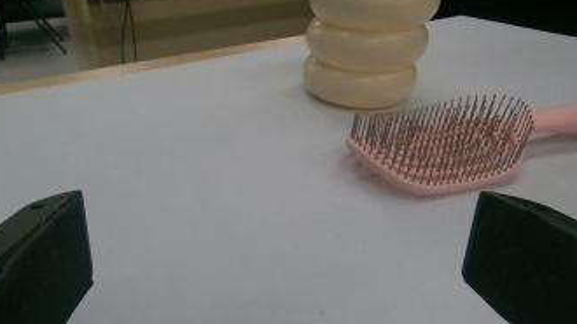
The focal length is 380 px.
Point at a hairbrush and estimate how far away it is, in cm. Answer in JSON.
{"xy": [444, 147], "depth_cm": 25.0}
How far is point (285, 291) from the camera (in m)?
0.172
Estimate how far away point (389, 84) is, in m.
0.318
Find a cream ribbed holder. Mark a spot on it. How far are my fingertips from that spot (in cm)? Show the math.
Where the fingertips would meet: at (269, 204), depth ≈ 11.2 cm
Cream ribbed holder: at (366, 34), depth ≈ 29.6 cm
Ahead = object depth − fingertip depth = 29.6 − 11.2 = 18.4 cm
Right of the fingertips ≈ 9.2 cm
Down from the fingertips ≈ -13.0 cm
Distance = √(ahead² + right² + down²) = √(18.4² + 9.2² + (-13.0)²) = 24.3 cm
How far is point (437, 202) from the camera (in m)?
0.227
